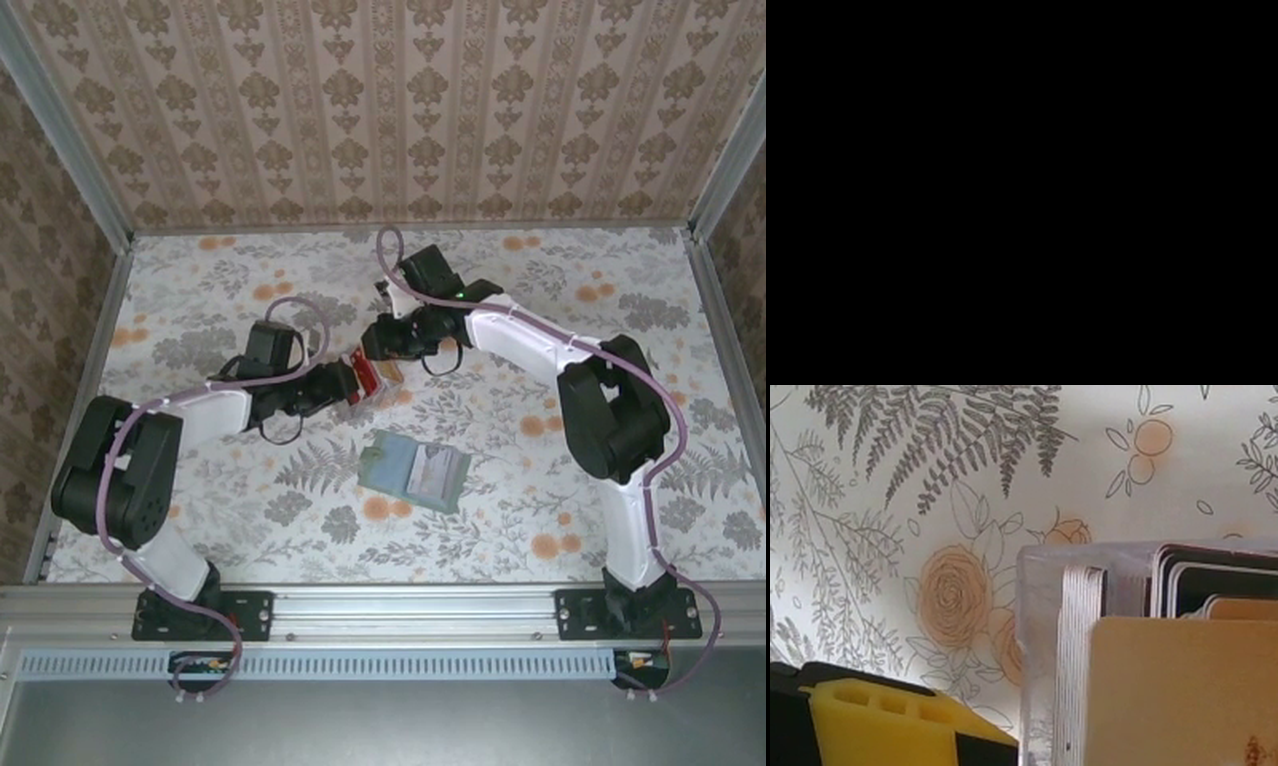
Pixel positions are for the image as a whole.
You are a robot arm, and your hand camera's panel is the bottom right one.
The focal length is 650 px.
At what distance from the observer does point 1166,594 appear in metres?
0.11

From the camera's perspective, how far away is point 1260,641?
9.6 cm

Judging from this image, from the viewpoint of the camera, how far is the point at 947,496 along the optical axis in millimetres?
255

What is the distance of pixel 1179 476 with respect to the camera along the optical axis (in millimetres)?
190

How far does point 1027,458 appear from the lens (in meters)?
0.23

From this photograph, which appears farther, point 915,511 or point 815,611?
point 815,611

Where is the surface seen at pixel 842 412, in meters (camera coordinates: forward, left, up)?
(0.303, 0.081, 0.073)

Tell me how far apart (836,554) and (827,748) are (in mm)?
138

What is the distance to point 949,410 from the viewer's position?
25.7 cm

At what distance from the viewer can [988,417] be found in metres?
0.24

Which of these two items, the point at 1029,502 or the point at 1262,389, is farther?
the point at 1029,502

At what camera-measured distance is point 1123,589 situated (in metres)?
0.14

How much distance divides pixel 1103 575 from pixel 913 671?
14.4 cm

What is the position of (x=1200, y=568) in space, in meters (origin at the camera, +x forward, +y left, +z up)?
(0.113, -0.032, 0.001)

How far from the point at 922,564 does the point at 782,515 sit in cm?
10.8

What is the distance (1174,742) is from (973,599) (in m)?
0.16

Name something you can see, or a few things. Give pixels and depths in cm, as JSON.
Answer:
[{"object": "cards", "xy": [1260, 718], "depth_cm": 9.6}]

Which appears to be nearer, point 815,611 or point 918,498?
point 918,498
